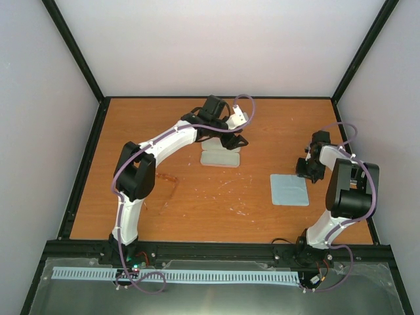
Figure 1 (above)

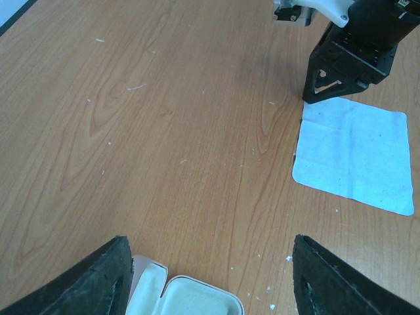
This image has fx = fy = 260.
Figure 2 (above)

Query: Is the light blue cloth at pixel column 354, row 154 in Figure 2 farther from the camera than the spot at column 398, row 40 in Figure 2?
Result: yes
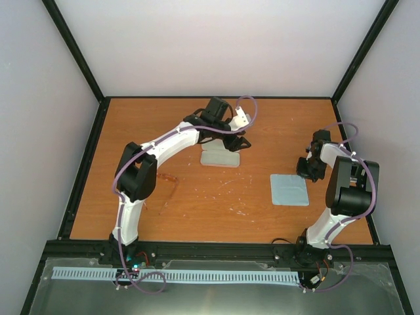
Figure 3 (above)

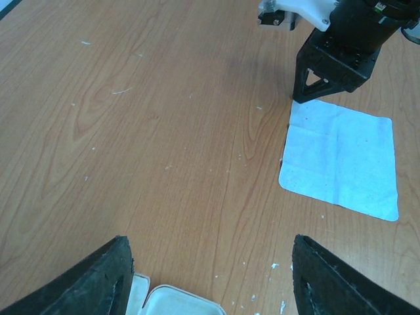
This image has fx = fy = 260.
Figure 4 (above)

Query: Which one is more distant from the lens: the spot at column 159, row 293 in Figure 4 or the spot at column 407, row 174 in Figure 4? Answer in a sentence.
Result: I'd go with the spot at column 407, row 174 in Figure 4.
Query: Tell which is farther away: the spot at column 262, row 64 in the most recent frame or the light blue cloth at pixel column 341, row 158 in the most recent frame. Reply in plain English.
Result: Farther: the spot at column 262, row 64 in the most recent frame
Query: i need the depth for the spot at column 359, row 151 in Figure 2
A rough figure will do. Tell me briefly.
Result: Approximately 30 cm.
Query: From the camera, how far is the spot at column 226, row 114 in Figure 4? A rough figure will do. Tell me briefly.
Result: Close to 32 cm.
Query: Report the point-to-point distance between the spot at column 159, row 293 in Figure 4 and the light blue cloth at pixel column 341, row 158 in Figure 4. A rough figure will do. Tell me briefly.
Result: Just about 25 cm.
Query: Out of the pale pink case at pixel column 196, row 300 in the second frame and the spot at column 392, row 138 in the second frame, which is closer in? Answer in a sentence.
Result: Pretty sure it's the pale pink case at pixel column 196, row 300 in the second frame.
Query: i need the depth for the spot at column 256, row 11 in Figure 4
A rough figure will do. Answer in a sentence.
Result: It's about 42 cm away.
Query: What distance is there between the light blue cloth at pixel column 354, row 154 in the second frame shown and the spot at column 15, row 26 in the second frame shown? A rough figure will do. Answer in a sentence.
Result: My estimate is 49 cm.
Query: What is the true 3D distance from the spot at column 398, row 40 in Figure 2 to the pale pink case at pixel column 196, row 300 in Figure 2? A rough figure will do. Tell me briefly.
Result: Around 29 cm, point to point.
